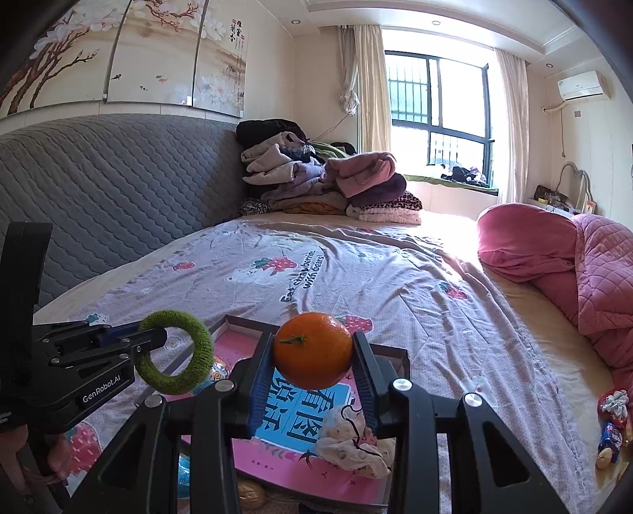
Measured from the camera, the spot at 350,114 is 219.8 centimeters away.
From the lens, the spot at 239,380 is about 8.3 centimeters away.
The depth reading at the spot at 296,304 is 46.4 centimeters.
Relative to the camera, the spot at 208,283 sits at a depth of 53.2 centimeters.
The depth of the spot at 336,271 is 59.7 centimeters.
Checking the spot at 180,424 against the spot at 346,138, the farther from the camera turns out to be the spot at 346,138.
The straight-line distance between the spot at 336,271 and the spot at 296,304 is 17.2 centimeters.
